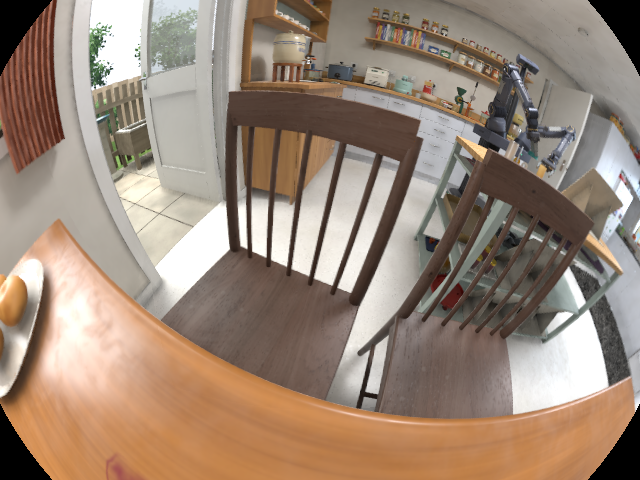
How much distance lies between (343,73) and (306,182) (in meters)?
1.458

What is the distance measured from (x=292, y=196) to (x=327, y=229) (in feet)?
1.178

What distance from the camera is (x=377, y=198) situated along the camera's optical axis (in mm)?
1807

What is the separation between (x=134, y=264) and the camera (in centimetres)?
75.0

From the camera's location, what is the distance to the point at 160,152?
4.496ft

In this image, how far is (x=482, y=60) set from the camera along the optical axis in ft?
4.718

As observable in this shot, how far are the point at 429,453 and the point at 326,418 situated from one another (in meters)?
0.086

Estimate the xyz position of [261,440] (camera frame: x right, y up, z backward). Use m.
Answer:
(-0.038, -0.130, -0.094)

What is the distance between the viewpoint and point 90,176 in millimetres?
433

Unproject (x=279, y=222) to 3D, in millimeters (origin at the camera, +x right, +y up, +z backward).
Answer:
(-270, 116, -1422)

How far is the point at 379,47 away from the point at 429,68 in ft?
2.157

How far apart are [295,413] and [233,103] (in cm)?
49.5

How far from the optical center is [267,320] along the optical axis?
0.459 meters

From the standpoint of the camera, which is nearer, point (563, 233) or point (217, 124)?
point (563, 233)

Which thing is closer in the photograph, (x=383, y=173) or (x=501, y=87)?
(x=501, y=87)

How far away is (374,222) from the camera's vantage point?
154.4 centimetres

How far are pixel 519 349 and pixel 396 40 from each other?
3056 mm

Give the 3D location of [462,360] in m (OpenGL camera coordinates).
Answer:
(0.362, -0.306, -0.407)

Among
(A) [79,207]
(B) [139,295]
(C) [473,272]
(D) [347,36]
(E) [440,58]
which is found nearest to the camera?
(A) [79,207]

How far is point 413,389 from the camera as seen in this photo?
1.185ft

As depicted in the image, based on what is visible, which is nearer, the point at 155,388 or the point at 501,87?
the point at 155,388

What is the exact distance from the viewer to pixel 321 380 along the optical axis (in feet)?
1.222

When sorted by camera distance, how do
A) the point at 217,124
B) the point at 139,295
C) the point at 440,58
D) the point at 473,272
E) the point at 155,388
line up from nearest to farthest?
the point at 155,388 → the point at 473,272 → the point at 139,295 → the point at 217,124 → the point at 440,58
